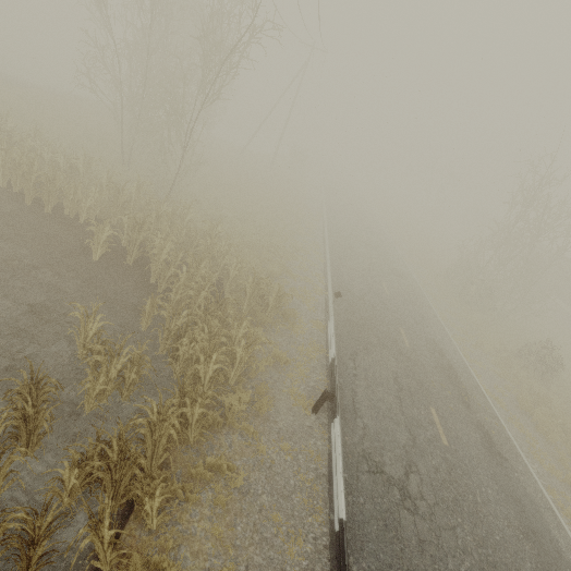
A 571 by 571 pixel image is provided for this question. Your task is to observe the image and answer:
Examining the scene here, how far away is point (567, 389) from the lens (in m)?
19.3

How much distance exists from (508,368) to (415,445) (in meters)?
12.2

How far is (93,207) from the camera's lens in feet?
43.2

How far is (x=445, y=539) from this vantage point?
7893 mm

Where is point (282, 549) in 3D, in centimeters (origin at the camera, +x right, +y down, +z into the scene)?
(-6, 485, 642)

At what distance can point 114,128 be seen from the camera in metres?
24.0

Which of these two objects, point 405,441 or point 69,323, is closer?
point 69,323

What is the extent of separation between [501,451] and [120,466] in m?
12.0

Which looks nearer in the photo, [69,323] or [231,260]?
[69,323]

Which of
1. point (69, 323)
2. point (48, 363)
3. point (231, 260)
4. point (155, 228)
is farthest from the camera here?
point (231, 260)

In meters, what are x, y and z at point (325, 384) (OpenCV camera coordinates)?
(1.22, 3.08, 10.97)

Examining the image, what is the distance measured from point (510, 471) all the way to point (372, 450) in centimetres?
533

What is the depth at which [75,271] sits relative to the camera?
34.6 ft

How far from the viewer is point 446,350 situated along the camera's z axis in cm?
1701

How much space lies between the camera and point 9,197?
1223cm

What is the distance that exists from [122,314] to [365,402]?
25.4 feet

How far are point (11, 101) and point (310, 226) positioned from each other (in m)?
19.6

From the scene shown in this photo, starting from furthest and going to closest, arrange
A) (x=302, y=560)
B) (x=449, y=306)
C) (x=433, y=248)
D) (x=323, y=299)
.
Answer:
(x=433, y=248), (x=449, y=306), (x=323, y=299), (x=302, y=560)

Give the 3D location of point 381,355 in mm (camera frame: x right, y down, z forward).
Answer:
(3703, 2712, 13667)

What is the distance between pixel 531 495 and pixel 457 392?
12.6 feet

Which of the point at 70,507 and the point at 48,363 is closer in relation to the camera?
the point at 70,507
